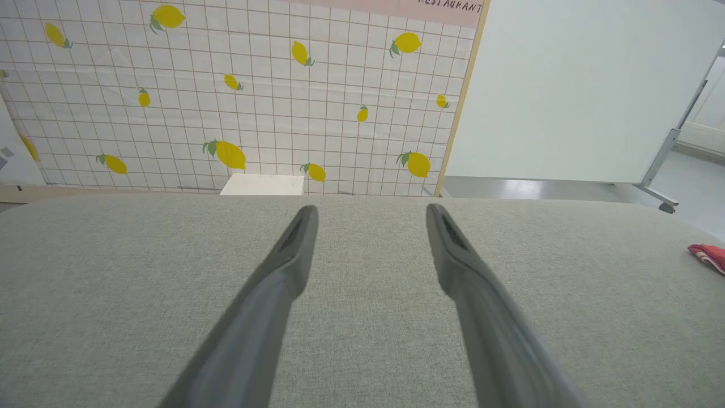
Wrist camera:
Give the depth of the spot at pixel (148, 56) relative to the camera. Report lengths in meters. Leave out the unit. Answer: 0.684
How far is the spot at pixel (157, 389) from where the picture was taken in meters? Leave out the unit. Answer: 0.164
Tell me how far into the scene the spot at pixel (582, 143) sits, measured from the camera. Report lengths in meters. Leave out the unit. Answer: 1.154
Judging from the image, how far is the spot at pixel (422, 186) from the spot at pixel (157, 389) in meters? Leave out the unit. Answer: 0.890
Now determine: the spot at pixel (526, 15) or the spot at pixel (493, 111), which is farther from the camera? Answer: spot at pixel (493, 111)
